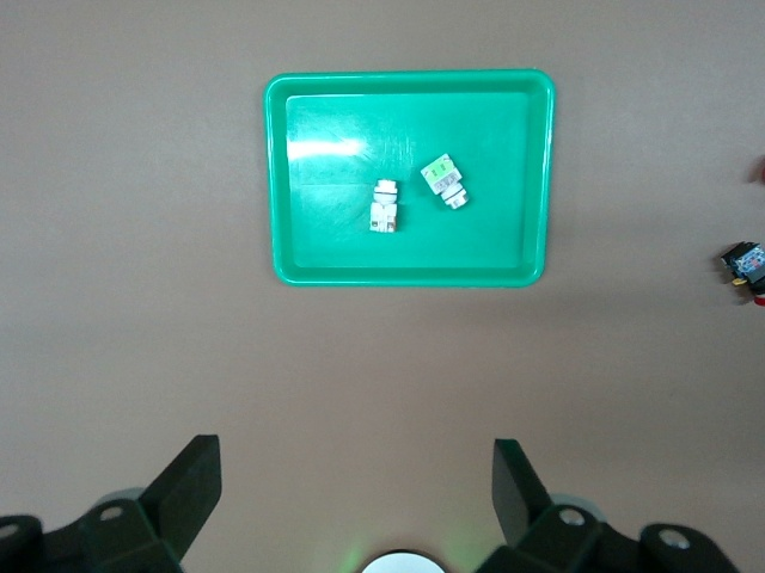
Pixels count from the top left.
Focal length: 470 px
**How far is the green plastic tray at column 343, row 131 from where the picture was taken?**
About 56.7 cm

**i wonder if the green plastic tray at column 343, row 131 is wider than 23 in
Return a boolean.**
False

